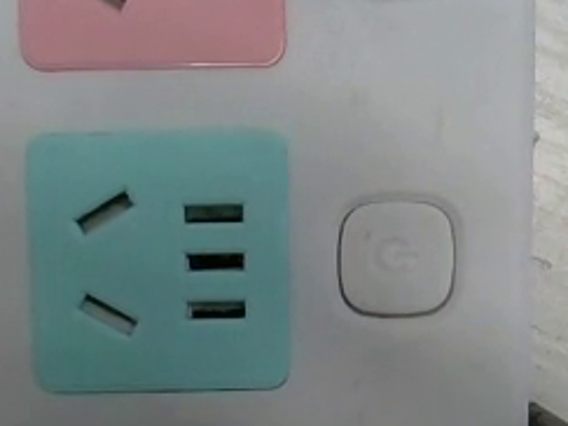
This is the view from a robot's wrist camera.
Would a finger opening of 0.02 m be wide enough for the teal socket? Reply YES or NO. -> NO
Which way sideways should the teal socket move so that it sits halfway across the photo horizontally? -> right
